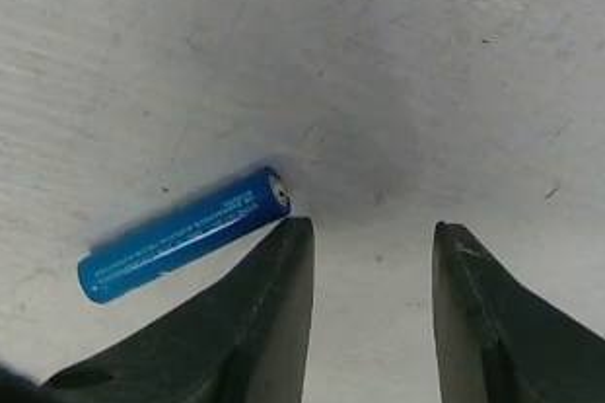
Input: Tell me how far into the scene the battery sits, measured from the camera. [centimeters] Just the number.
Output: 14.2
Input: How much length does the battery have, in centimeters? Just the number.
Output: 4.3
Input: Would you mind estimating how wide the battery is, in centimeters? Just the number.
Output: 1.0
